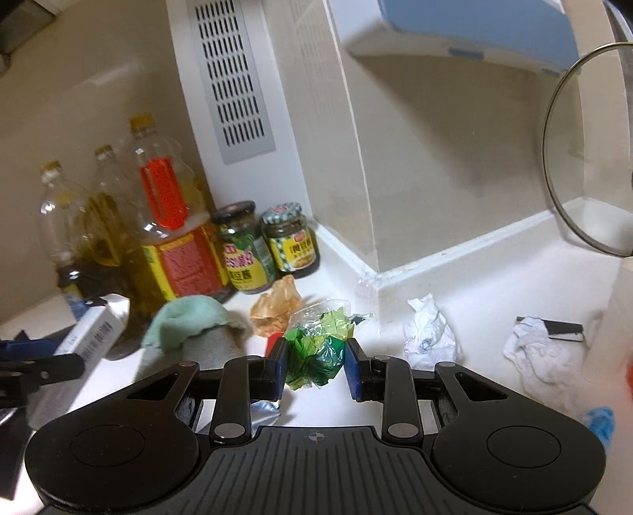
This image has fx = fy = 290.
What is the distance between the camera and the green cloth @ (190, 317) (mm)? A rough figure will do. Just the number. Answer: 302
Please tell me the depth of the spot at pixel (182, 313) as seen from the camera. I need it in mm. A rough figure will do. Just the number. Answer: 313
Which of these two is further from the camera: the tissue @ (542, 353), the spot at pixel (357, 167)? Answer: spot at pixel (357, 167)
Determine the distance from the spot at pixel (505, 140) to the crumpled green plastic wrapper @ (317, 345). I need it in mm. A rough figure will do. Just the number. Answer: 313
